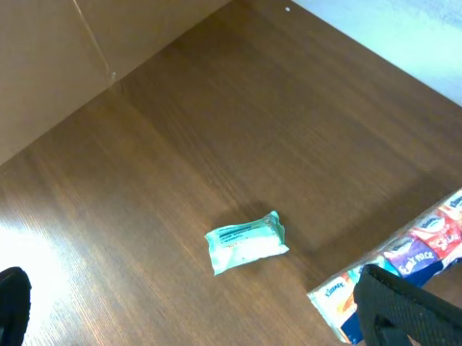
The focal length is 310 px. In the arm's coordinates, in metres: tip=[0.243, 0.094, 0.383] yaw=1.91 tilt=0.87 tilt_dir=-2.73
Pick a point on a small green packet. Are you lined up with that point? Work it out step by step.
Small green packet: pixel (243, 243)
Going straight down, the gripper lands at: (226, 305)
Offset right in the picture ~ 0.027 m
Offset up in the picture ~ 0.082 m
Picture right, in the arm's axes = (cos(yaw), sin(yaw)) = (cos(1.91), sin(1.91)) = (-0.333, 0.943)
Picture up, in the arm's axes = (-sin(yaw), cos(yaw)) = (-0.943, -0.333)
Move = offset right * picture right + offset up * picture up = 0.027 * (-0.333, 0.943) + 0.082 * (-0.943, -0.333) = (-0.086, -0.002) m
Target = tip + move = (0.243, 0.094) + (-0.086, -0.002) = (0.157, 0.092) m
Distance to move = sqrt((-0.086)**2 + (-0.002)**2) = 0.086 m
Lined up (within 0.02 m)? 0.086 >= 0.02, so no
